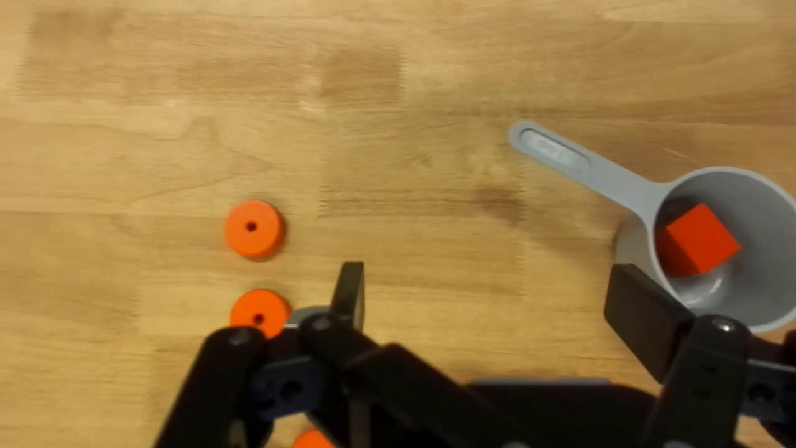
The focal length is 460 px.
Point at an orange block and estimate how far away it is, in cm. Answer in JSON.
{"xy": [698, 244], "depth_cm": 25.8}
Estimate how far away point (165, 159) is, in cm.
30.9
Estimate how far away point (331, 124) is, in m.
0.313
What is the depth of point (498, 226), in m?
0.298
